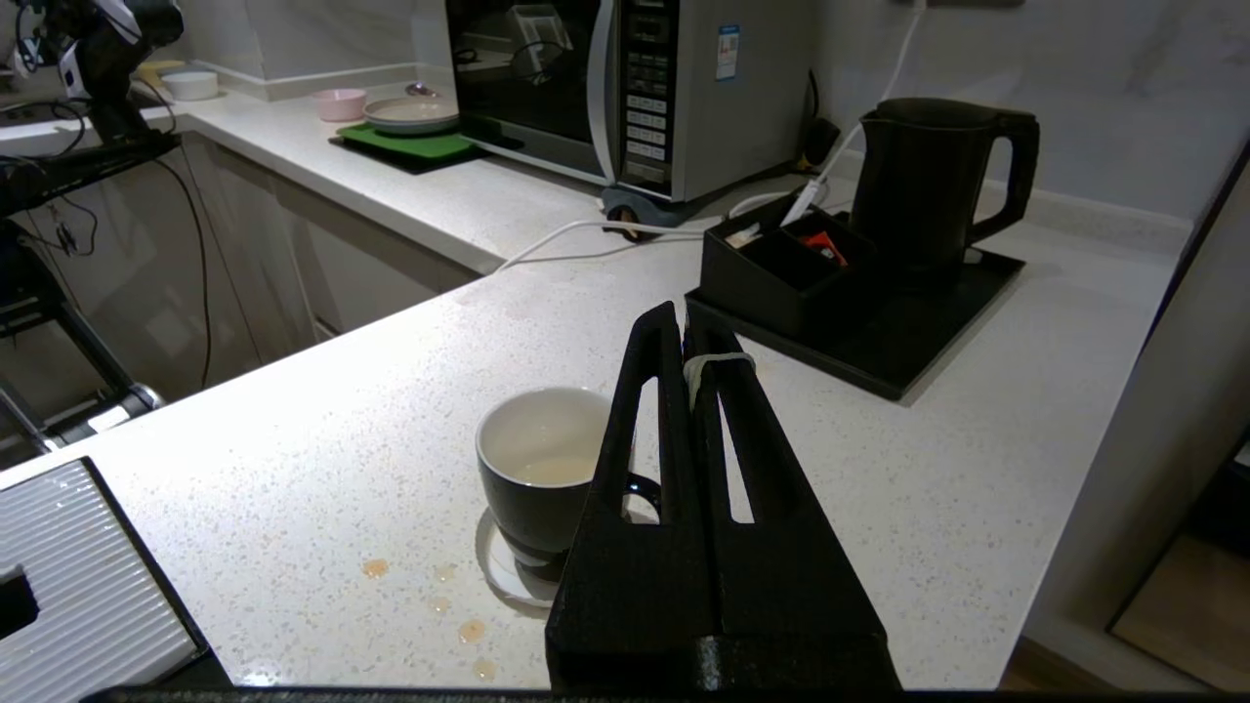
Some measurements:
After a quarter turn to the left, which edge would the kettle be closer to, the top or bottom? -> Top
Would a stick that only spans the distance from the camera to the cup be long enough to touch the kettle from the camera? -> No
Of the two ends of the x-interval covering the kettle and the cup, which, left or right, is set by the kettle? -> Right
If pixel rows were numbered from the bottom of the photo upward, which of the kettle or the cup would sit on a higher-numbered row? -> The kettle
